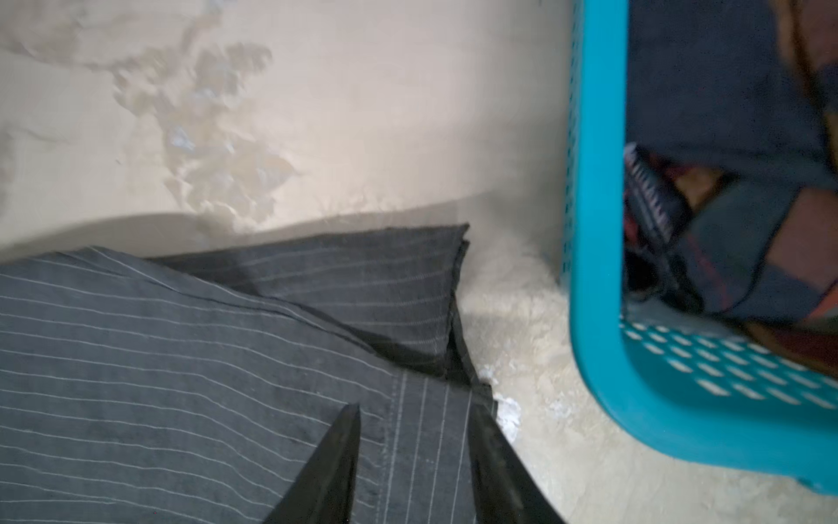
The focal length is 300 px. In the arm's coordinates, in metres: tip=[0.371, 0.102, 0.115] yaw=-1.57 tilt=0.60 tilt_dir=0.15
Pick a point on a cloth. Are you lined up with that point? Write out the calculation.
Cloth: pixel (179, 386)
Spot straight below the gripper: (426, 362)
Offset right in the image: about -0.148 m
Offset up in the image: about -0.010 m
Image right, in the arm's axes = (cos(yaw), sin(yaw)) = (cos(-1.57), sin(-1.57)) = (0.001, -1.000)
Image up, in the arm's axes = (-sin(yaw), cos(yaw)) = (1.000, 0.001)
Move = offset right * image right + offset up * image up = -0.148 * (0.001, -1.000) + (-0.010) * (1.000, 0.001) = (-0.010, 0.148) m
New position = tip + move = (0.371, 0.102) + (-0.010, 0.148) = (0.361, 0.250) m
Distance to move = sqrt((-0.010)^2 + 0.148^2) = 0.148 m
Lined up (within 0.02 m)? 0.148 >= 0.02, so no
